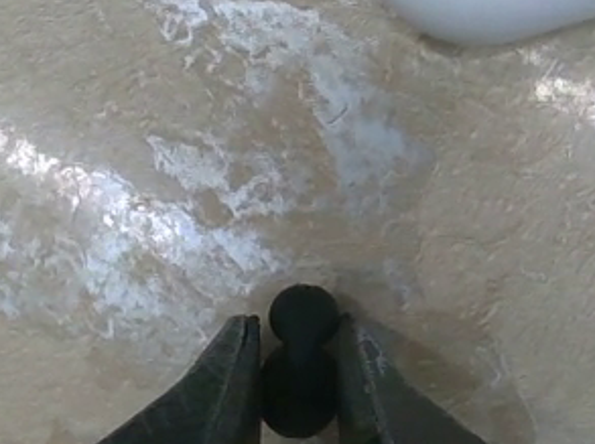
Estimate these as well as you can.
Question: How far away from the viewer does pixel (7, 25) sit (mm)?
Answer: About 157 millimetres.

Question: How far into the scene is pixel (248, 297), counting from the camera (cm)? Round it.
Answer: Approximately 15 centimetres.

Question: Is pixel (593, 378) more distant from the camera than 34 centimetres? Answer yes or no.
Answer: No.

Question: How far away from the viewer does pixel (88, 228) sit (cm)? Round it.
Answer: Its depth is about 16 centimetres.

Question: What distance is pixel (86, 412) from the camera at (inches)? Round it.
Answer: About 6 inches from the camera.

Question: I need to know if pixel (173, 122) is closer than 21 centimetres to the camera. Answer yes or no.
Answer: Yes.

